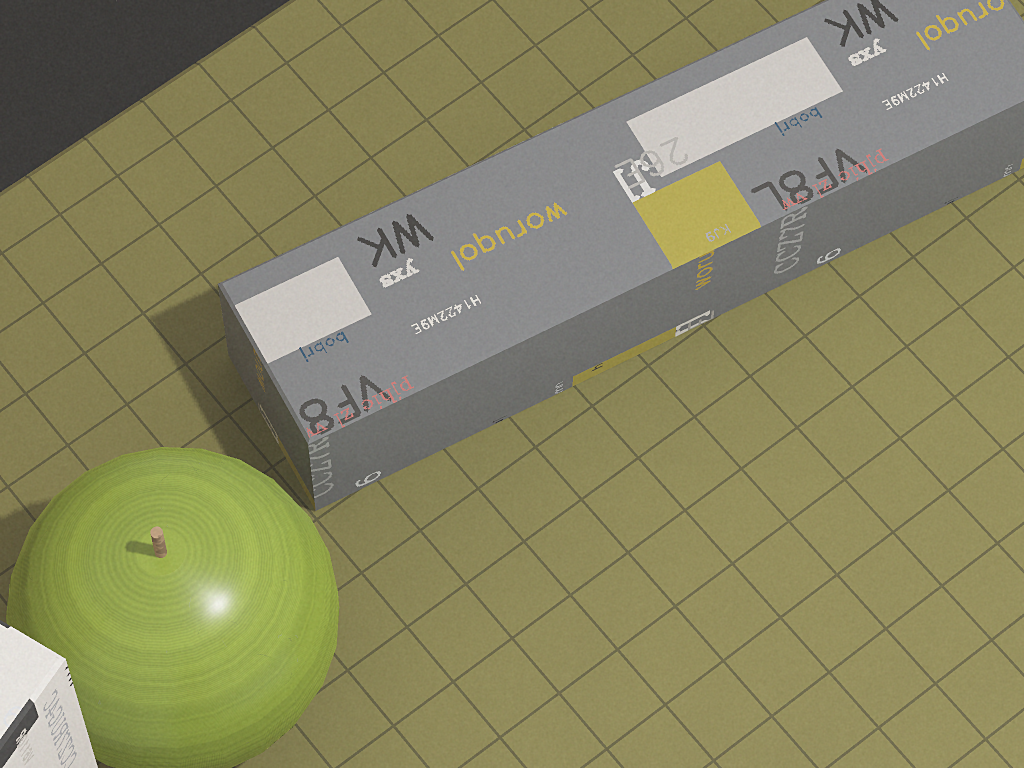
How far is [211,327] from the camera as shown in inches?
32.18

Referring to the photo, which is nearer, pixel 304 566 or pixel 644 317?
pixel 304 566

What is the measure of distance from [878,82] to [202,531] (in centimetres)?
19.0

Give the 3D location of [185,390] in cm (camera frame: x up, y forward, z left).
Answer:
(-0.1, 81.1, 7.4)

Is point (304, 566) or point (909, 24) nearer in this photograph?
point (304, 566)

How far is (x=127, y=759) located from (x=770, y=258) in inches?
7.32

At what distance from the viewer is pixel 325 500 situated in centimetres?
79.5

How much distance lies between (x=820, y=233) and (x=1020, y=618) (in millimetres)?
97

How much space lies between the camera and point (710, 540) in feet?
2.608

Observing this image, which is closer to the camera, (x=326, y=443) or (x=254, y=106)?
(x=326, y=443)

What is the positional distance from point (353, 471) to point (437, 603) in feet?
0.113

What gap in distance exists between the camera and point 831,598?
78.9cm

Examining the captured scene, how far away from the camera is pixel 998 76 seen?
2.639ft

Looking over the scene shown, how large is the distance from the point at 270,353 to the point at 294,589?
6.4cm

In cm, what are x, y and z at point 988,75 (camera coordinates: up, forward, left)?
(6.9, 80.4, -10.7)

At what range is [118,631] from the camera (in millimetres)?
720

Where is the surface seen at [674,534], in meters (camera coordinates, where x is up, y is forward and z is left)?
(-0.033, 0.796, -0.036)

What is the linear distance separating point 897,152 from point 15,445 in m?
0.207

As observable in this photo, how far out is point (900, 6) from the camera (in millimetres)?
812

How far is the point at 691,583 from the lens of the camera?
2.593 ft

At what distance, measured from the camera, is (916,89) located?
31.60 inches
